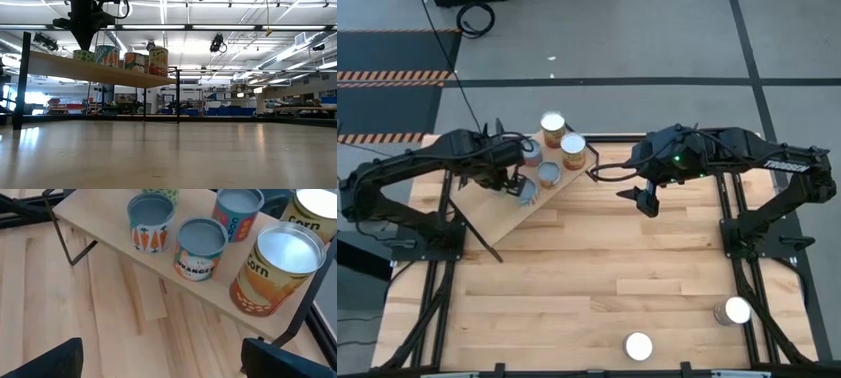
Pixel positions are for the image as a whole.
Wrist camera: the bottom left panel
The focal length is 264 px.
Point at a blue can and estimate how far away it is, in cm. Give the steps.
Position in the image: (238, 210)
Endpoints: (216, 200), (254, 220)
Size in pixels = √((254 - 216)² + (220 - 200)²) = 43 px
Actual size ≈ 6.0 cm
Distance = focal length × actual size / size in pixels = 264 × 6.0 / 43 = 36.8 cm
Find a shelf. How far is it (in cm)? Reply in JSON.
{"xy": [103, 212], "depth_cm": 43.4}
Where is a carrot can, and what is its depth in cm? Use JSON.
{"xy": [152, 223], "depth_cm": 35.1}
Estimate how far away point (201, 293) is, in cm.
35.7
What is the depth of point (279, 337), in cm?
31.3
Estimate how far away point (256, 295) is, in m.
0.302
